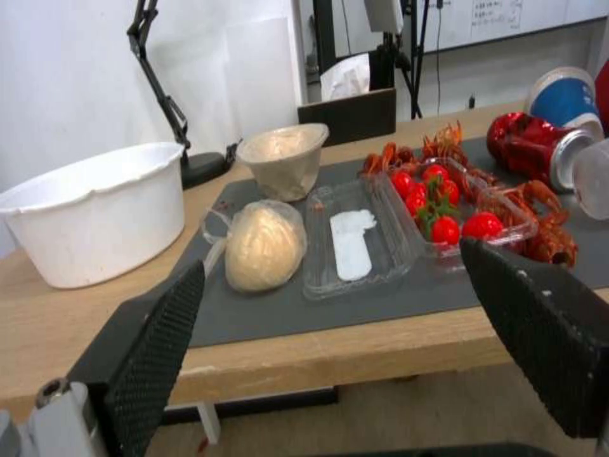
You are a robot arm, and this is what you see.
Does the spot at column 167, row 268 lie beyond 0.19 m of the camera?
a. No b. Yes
b. Yes
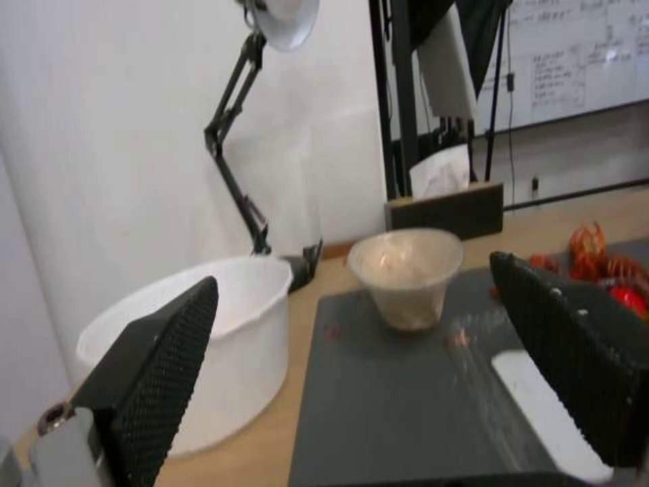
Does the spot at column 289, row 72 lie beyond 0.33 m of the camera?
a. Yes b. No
a. Yes
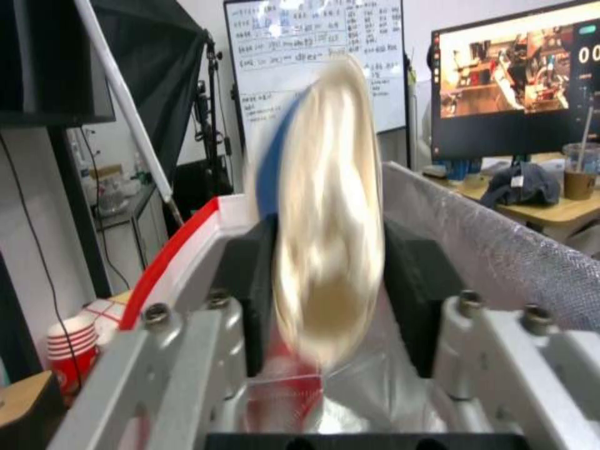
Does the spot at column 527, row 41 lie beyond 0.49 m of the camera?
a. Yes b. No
a. Yes
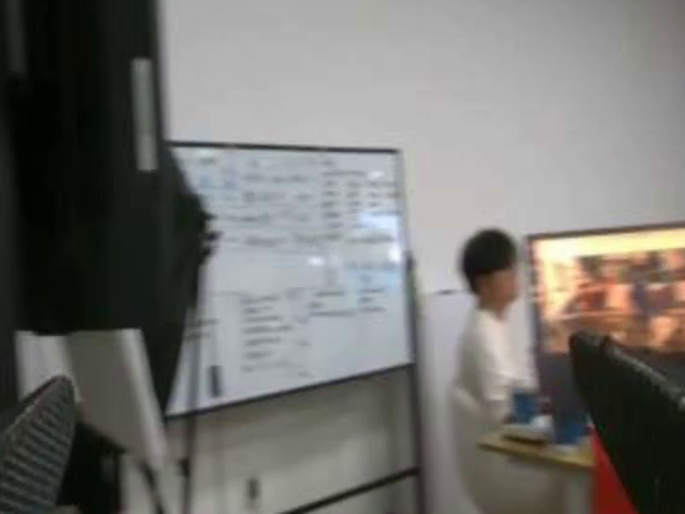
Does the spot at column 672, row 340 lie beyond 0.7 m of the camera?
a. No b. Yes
b. Yes
